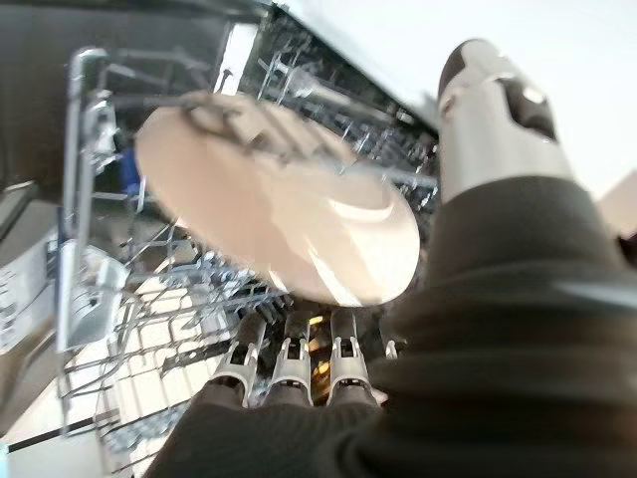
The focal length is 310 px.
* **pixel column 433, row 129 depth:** 0.30 metres
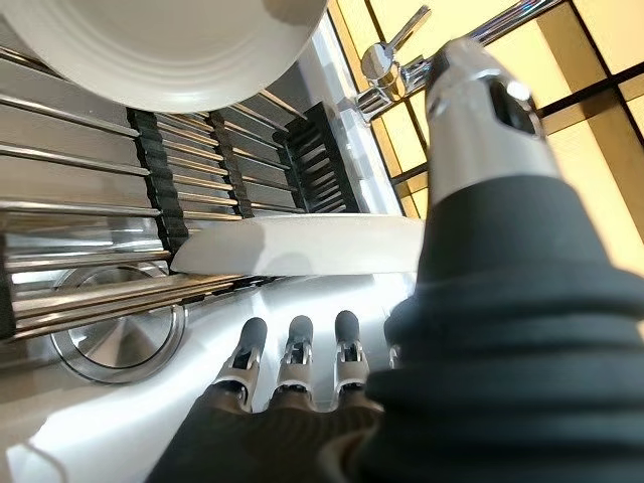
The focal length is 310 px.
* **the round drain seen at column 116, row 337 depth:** 0.32 metres
